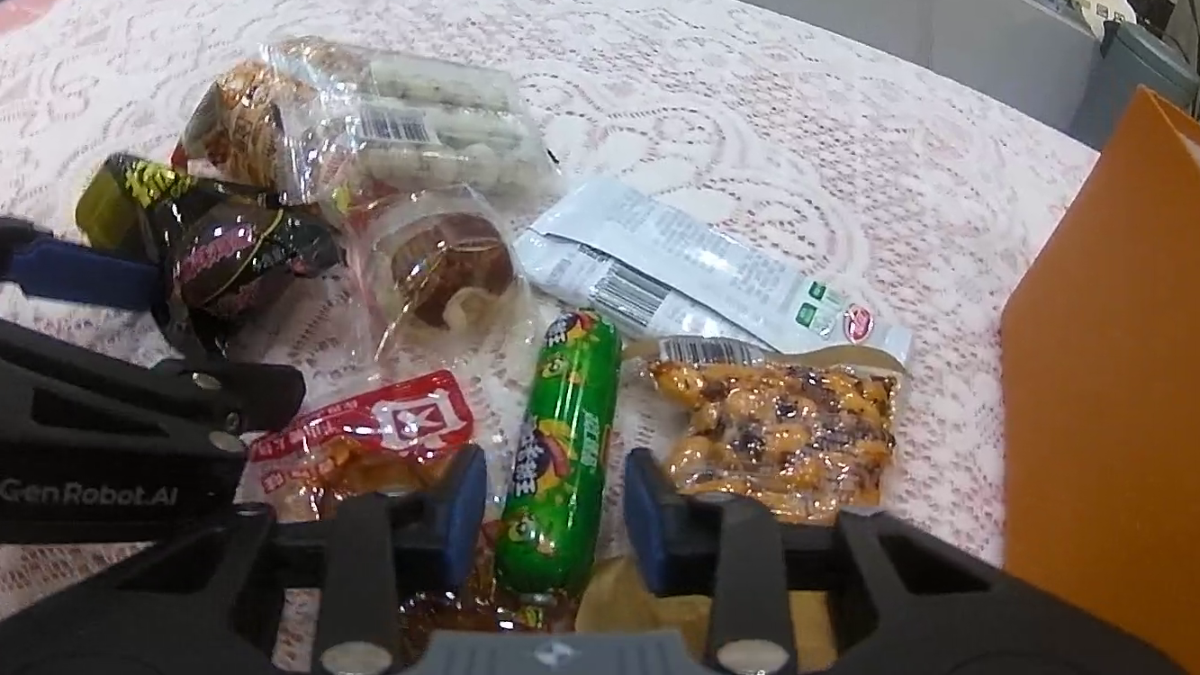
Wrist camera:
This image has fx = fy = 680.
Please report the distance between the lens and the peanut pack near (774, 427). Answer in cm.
About 16.5 cm.
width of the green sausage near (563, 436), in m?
It's about 0.021 m across.
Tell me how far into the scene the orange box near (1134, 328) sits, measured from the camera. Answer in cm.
Roughly 13.6 cm from the viewpoint.
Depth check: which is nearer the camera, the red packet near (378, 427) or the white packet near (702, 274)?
That's the red packet.
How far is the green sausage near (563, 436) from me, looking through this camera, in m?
I'd say 0.159 m.
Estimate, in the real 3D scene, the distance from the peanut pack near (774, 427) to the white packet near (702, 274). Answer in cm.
6.7 cm
